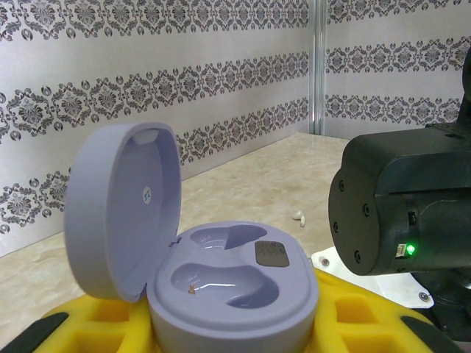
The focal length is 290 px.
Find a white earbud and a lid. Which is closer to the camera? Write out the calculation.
White earbud: at (299, 217), depth ≈ 46.3 cm
Lid: at (121, 206), depth ≈ 7.2 cm
Compare the depths: 7.2 < 46.3
Closer: lid
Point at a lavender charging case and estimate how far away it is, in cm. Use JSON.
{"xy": [235, 283], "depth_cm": 7.3}
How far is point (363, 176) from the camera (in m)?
0.13
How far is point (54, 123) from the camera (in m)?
0.46
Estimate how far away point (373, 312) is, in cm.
6.6
